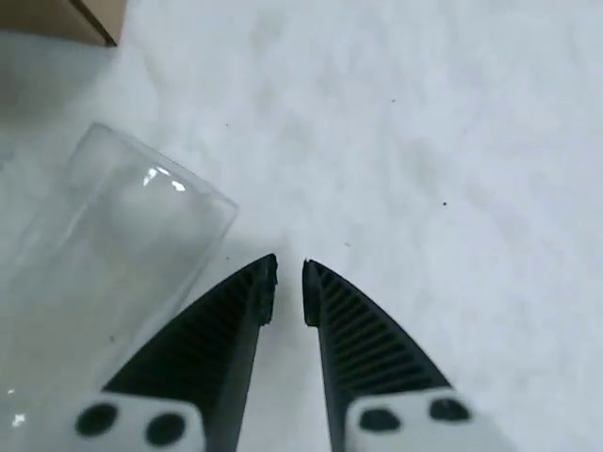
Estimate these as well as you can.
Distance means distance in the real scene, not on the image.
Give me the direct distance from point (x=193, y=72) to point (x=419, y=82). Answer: 86 millimetres
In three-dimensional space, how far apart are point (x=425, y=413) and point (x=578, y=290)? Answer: 127 millimetres
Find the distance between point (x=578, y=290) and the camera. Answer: 170 millimetres
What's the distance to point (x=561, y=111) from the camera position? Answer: 171 millimetres
